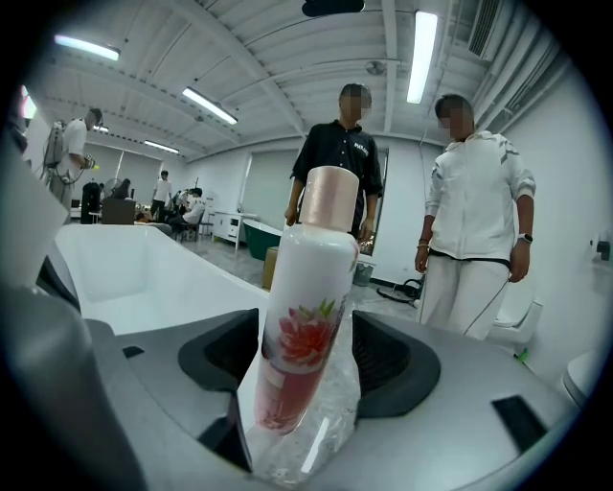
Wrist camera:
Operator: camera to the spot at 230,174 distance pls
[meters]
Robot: 3.50 meters
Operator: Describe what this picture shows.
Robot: A gripper holds a white and pink bottle with a flower design while two people stand behind it in a white room with a bathtub and more people in the background.
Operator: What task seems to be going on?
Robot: The gripper is picking up or holding a bottle with a flower design.
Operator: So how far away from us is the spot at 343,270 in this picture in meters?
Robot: 0.07 meters
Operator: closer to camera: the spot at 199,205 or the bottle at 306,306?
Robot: the bottle at 306,306
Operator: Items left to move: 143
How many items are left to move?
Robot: 143 items
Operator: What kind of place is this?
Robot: A large white indoor room
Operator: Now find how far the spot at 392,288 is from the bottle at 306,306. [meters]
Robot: 2.62 meters
